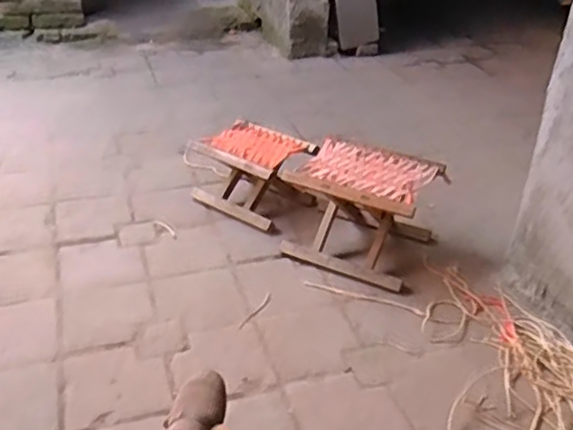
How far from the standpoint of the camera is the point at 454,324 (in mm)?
1451

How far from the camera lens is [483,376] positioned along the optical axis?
1266 mm

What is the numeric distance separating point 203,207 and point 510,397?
0.96 meters

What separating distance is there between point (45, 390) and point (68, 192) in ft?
2.52

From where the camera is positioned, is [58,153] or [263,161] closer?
[263,161]

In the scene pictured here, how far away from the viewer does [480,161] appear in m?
2.34

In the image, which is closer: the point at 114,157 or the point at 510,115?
the point at 114,157

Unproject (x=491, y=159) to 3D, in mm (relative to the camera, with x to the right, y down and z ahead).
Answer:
(761, -208, 2371)

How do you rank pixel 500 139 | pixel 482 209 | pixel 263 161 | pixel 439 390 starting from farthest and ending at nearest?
pixel 500 139
pixel 482 209
pixel 263 161
pixel 439 390

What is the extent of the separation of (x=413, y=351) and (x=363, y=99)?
157.3cm

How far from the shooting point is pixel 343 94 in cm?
273.3

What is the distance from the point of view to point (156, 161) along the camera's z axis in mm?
2071

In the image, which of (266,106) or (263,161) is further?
(266,106)

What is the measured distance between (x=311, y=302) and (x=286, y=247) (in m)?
0.20

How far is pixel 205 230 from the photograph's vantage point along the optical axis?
1745 millimetres

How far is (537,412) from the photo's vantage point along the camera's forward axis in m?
1.24

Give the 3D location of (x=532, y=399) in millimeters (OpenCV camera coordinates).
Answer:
(490, 368, 1271)

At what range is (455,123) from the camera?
8.737ft

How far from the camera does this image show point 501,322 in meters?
1.46

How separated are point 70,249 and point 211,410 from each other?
2.534 ft

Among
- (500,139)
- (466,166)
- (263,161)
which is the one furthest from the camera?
(500,139)

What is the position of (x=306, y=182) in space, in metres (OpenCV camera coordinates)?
(0.046, -0.075, 1.498)

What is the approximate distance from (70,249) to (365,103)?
1.50 meters
